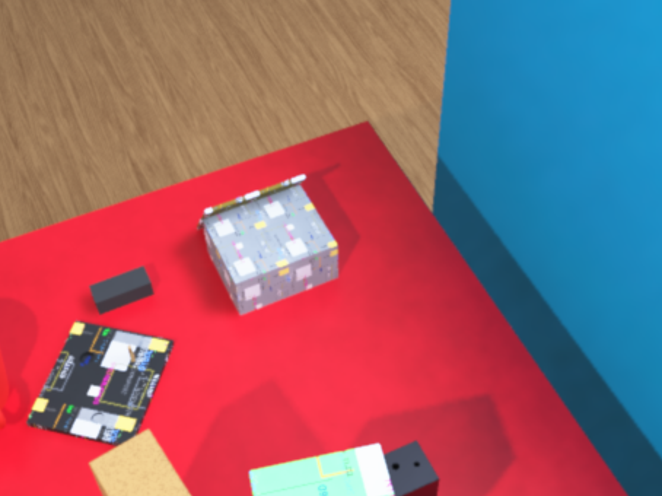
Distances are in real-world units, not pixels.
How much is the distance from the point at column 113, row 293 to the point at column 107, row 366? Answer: 81 mm.
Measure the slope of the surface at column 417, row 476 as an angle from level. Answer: 0 deg.
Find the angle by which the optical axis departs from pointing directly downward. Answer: 39 deg.
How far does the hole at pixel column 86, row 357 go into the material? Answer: 6 mm.
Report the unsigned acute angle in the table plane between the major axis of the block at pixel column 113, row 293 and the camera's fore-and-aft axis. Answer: 66 deg.
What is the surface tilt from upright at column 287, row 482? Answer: 90 deg.
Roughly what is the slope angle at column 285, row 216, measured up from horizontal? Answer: 0 deg.
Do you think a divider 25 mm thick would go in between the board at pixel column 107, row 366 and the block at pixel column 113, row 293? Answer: No.
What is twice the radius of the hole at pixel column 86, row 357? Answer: 15 mm.
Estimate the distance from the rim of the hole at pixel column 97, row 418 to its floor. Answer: 3 mm.
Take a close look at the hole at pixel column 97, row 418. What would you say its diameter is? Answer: 13 mm.
